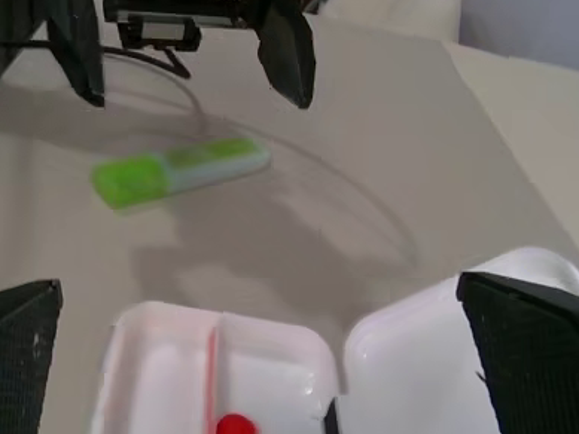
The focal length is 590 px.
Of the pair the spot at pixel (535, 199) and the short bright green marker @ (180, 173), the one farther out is the spot at pixel (535, 199).
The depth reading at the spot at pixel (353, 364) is 24 cm.
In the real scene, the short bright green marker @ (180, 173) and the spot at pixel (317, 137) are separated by 14 cm, point to point.
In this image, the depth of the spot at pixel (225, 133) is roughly 41 cm.
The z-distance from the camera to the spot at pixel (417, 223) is 39 cm.
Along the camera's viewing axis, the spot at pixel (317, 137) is 45 cm out.
